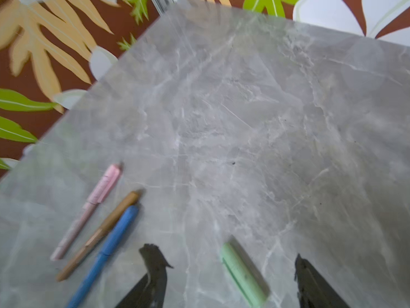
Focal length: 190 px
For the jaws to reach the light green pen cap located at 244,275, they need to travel 0.6 in right, 2.9 in down and 1.9 in forward.
